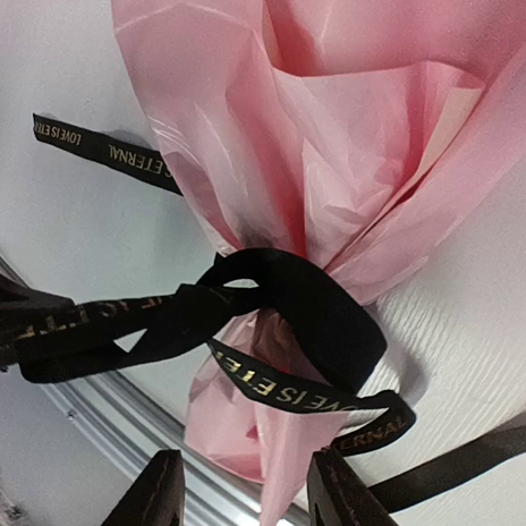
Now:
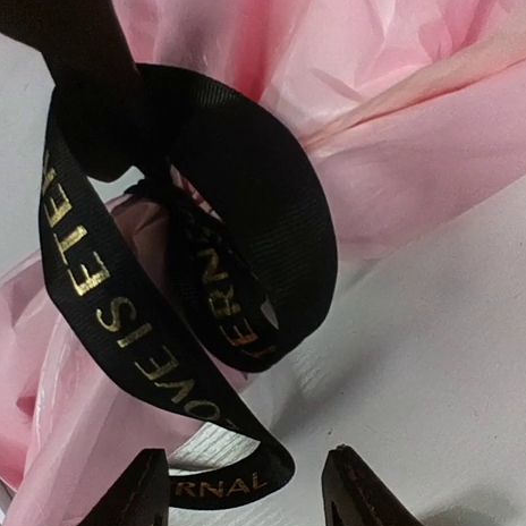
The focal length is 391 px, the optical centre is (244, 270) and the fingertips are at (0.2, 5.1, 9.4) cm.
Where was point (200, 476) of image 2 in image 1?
[365, 428]
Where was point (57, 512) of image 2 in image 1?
[290, 483]
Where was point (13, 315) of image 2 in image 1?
[227, 396]
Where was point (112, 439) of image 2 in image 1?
[308, 433]
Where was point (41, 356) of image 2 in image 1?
[253, 410]
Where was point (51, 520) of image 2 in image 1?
[287, 488]
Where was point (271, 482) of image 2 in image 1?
[408, 421]
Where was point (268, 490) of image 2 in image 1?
[407, 427]
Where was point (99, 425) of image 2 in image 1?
[298, 429]
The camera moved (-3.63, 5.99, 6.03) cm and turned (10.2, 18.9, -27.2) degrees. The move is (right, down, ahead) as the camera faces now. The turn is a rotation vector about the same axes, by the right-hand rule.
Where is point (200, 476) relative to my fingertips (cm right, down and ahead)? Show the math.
Match in image 1: (365, 428)
Lens distortion: too large to triangulate
Estimated depth ≈ 13.1 cm
Right of the camera ≈ -1.7 cm
Down from the camera ≈ 7.7 cm
Offset = (right, down, depth) − fingertips = (-1.7, 7.7, 13.1) − (0.2, 5.1, 9.4) = (-1.9, 2.6, 3.7) cm
Between the fingers? no
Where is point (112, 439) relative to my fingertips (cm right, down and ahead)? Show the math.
Match in image 1: (308, 433)
Lens distortion: too large to triangulate
Estimated depth ≈ 9.5 cm
Right of the camera ≈ -3.6 cm
Down from the camera ≈ 4.6 cm
Offset = (right, down, depth) − fingertips = (-3.6, 4.6, 9.5) − (0.2, 5.1, 9.4) = (-3.8, -0.5, 0.1) cm
Between the fingers? maybe
